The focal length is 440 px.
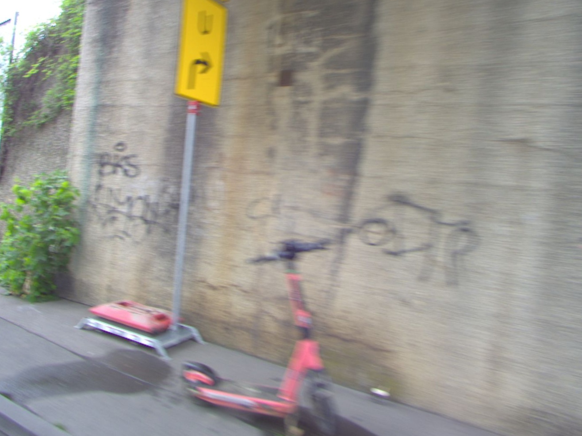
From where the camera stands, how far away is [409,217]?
3501mm

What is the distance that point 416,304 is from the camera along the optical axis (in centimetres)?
346

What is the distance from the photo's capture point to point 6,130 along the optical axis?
727 cm

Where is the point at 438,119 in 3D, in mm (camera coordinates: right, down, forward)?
(1149, -733, 3465)

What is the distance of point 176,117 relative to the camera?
4.56 meters

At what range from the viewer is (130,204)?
4.87 metres

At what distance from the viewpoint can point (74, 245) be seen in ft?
17.3

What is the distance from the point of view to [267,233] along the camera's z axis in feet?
13.4

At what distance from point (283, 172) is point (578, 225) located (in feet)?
7.48

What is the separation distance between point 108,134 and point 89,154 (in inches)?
14.7

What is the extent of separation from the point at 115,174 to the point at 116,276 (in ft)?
3.73

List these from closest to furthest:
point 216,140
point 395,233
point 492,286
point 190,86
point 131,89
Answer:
point 492,286 → point 395,233 → point 190,86 → point 216,140 → point 131,89

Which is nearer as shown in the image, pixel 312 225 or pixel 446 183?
pixel 446 183

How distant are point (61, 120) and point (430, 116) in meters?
5.71

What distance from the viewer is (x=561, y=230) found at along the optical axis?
3077mm

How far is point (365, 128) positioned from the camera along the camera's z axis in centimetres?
370

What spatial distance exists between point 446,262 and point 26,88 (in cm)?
709

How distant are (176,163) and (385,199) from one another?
225cm

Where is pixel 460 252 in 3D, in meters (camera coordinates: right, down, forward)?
(1.27, 0.25, 3.34)

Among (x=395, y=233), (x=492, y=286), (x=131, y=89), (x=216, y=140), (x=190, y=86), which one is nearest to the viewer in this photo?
(x=492, y=286)

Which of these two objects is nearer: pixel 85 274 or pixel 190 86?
pixel 190 86

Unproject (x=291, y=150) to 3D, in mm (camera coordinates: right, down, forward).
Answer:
(-1, -586, 3986)

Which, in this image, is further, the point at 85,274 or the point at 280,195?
the point at 85,274
